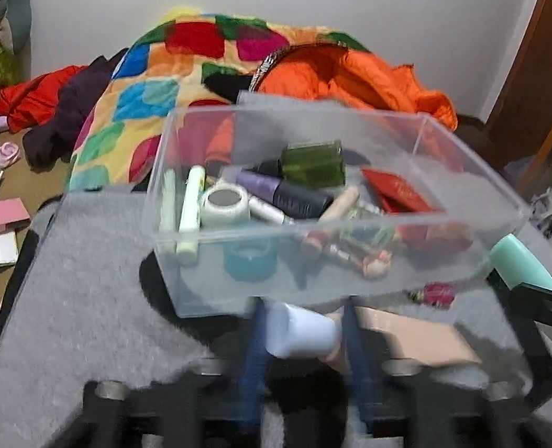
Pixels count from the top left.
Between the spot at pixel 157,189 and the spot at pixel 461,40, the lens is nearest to the spot at pixel 157,189.
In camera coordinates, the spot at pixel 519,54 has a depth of 1.58 m.
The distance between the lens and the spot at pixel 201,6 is 1.33 m.
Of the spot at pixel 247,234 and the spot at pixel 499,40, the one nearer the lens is the spot at pixel 247,234.
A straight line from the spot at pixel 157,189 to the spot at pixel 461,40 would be 2.29 m long.
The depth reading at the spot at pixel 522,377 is 0.16 m.
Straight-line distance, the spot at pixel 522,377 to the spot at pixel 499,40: 2.50 m.
